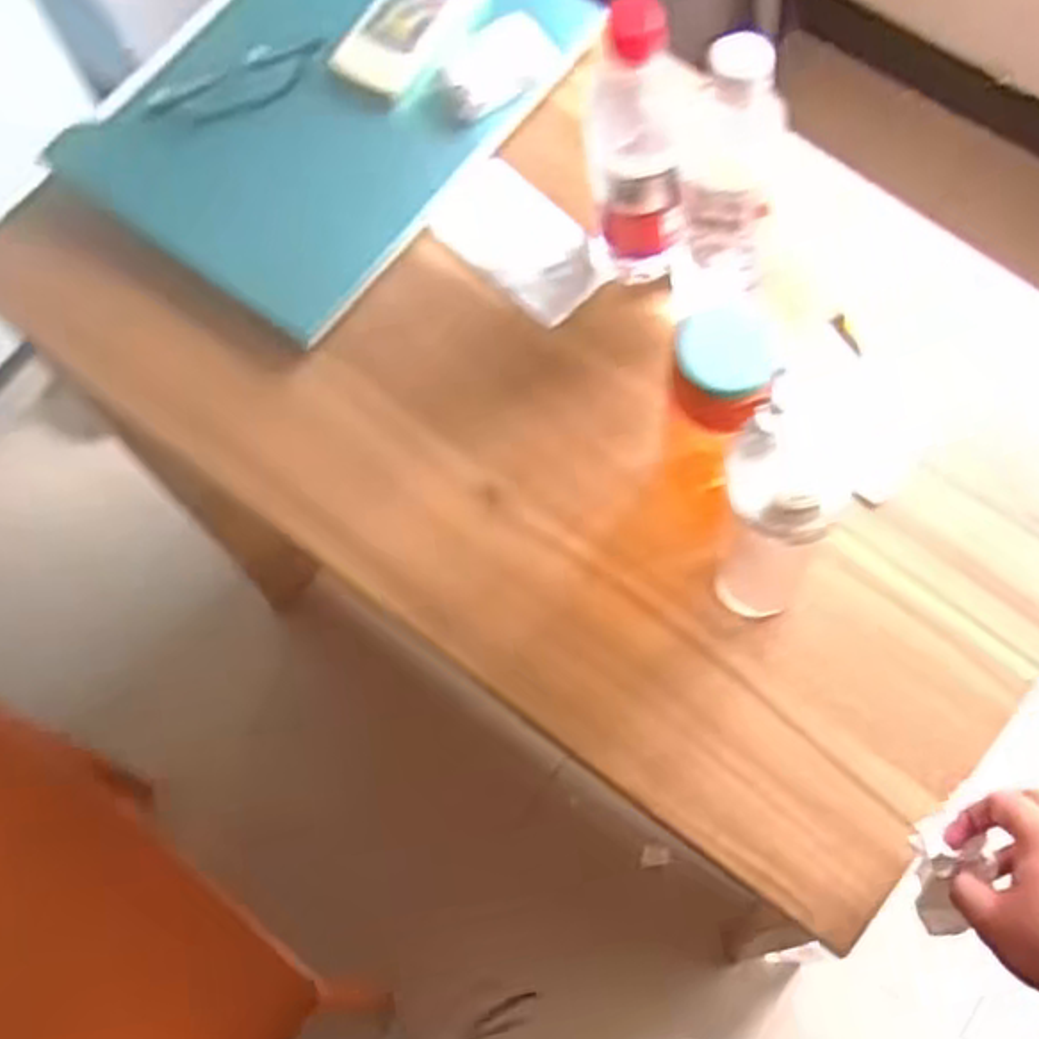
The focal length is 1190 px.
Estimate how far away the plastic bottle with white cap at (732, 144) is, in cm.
76.2
